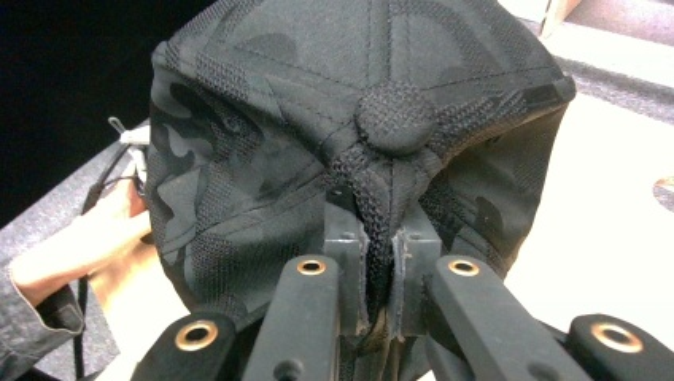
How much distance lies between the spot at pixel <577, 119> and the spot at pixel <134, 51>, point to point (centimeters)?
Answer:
141.4 cm
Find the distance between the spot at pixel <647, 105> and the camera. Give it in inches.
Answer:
44.1 in
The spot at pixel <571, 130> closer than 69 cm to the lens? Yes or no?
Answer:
yes
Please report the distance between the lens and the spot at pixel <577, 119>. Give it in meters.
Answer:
0.417 m
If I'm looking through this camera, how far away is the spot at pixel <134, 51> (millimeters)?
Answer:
1271 mm
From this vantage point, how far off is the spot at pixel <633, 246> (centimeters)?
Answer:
32.4 cm
